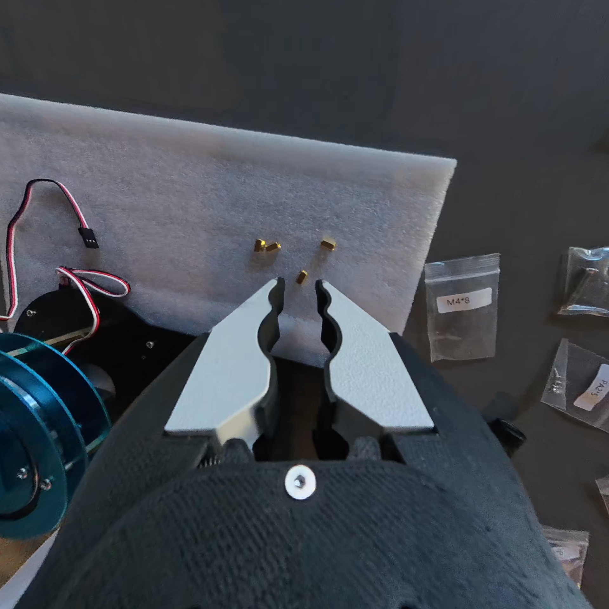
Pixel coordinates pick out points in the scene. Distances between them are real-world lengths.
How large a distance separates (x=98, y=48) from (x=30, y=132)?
7.4cm

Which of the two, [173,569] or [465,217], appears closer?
[173,569]

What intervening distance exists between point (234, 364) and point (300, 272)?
0.094 m

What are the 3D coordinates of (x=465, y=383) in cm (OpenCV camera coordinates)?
(10.5, 5.1, 16.6)

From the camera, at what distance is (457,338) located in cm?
16.0

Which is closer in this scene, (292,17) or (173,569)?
(173,569)

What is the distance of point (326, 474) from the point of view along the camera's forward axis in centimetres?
5.1

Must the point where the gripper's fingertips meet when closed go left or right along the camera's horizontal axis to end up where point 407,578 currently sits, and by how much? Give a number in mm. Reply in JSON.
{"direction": "right", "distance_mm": 17}

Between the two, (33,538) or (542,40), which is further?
(33,538)

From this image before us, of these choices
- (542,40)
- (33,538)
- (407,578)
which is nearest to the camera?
(407,578)

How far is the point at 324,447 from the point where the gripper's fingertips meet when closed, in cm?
12.1

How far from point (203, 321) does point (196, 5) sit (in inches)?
7.32

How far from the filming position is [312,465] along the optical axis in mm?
53

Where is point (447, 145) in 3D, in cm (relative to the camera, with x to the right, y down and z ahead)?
(7.7, -8.6, 13.8)

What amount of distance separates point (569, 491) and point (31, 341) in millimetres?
351

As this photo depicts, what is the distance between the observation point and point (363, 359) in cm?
8.3

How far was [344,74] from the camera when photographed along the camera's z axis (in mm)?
139

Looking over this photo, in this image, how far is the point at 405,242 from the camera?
5.94 inches

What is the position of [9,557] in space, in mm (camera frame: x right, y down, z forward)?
(-1797, 1542, 1555)

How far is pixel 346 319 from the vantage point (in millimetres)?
102

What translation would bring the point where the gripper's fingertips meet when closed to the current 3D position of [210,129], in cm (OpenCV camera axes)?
(-5.5, -9.3, 0.1)

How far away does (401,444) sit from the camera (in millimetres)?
60

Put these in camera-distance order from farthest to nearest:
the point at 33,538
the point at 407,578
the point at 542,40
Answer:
the point at 33,538 > the point at 542,40 > the point at 407,578

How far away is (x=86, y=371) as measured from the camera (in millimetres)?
202

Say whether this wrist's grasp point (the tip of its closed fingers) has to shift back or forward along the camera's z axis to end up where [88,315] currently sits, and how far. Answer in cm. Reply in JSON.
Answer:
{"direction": "forward", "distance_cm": 3.9}

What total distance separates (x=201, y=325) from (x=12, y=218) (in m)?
0.167

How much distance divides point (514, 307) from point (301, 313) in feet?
0.420
